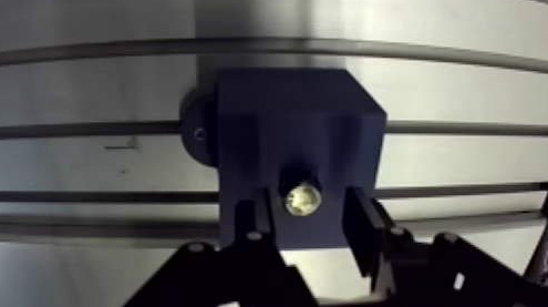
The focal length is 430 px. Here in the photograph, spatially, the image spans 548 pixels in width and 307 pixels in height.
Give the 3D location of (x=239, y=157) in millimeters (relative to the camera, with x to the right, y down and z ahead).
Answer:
(-14, 2, 179)

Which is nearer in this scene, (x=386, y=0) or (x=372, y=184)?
(x=372, y=184)

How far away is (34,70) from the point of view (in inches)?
8.70

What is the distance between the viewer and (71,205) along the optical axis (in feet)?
0.877

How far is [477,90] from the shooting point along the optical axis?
0.261m

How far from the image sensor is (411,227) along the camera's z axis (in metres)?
0.302

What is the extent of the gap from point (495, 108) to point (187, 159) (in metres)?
0.212

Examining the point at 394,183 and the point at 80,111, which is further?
the point at 394,183

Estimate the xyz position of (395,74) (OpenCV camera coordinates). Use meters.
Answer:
(0.075, -0.048, 0.249)

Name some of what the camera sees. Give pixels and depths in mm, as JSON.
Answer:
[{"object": "slotted table", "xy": [43, 83], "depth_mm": 226}, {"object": "dark blue block", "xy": [298, 128], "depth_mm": 177}, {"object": "shiny bolt", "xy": [301, 198], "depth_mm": 181}]

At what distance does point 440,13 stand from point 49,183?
0.273 metres

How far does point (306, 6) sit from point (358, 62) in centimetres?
4.6

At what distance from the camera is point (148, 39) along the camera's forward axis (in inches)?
8.77

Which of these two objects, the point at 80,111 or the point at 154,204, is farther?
the point at 154,204

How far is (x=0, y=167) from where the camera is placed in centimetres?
24.6

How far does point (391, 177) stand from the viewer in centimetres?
28.2

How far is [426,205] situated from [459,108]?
77 millimetres

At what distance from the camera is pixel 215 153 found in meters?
0.244
